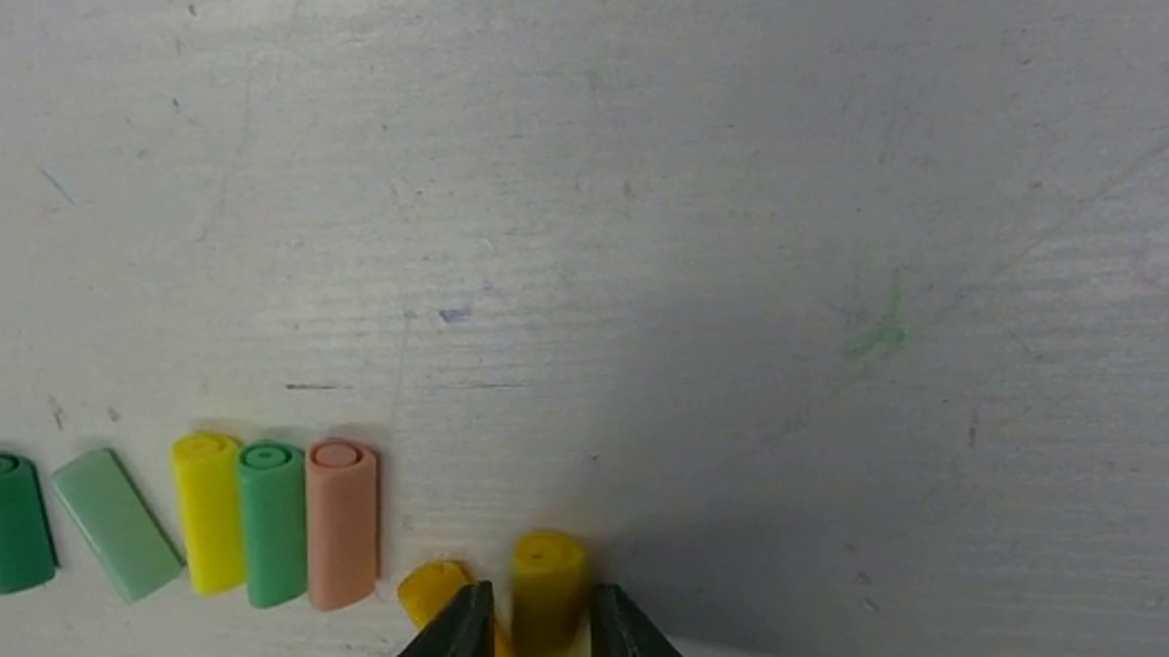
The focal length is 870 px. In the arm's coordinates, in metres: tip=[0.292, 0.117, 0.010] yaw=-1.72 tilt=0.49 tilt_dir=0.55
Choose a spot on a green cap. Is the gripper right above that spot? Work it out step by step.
Green cap: pixel (1, 480)
Where the gripper would land: (541, 559)
Gap right in the image ~ -0.118 m
Gap up in the image ~ -0.003 m
Image right, in the arm's axes = (cos(yaw), sin(yaw)) = (cos(-1.72), sin(-1.72)) = (-0.149, -0.989)
Image up, in the arm's axes = (-sin(yaw), cos(yaw)) = (0.989, -0.149)
Move = gap right * image right + gap up * image up = -0.118 * (-0.149, -0.989) + (-0.003) * (0.989, -0.149) = (0.015, 0.117) m
New position = tip + move = (0.292, 0.117) + (0.015, 0.117) = (0.307, 0.234) m
Distance to move = sqrt(0.015**2 + 0.117**2) = 0.118 m
Lined up (within 0.02 m)? 0.118 >= 0.02, so no
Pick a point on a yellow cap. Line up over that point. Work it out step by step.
Yellow cap: pixel (203, 458)
Where the gripper would land: (541, 559)
Gap right in the image ~ -0.063 m
Gap up in the image ~ 0.013 m
Image right, in the arm's axes = (cos(yaw), sin(yaw)) = (cos(-1.72), sin(-1.72)) = (-0.149, -0.989)
Image up, in the arm's axes = (-sin(yaw), cos(yaw)) = (0.989, -0.149)
Move = gap right * image right + gap up * image up = -0.063 * (-0.149, -0.989) + 0.013 * (0.989, -0.149) = (0.022, 0.060) m
New position = tip + move = (0.292, 0.117) + (0.022, 0.060) = (0.314, 0.177) m
Distance to move = sqrt(0.022**2 + 0.060**2) = 0.064 m
Lined up already (within 0.02 m)? 0.064 >= 0.02, so no
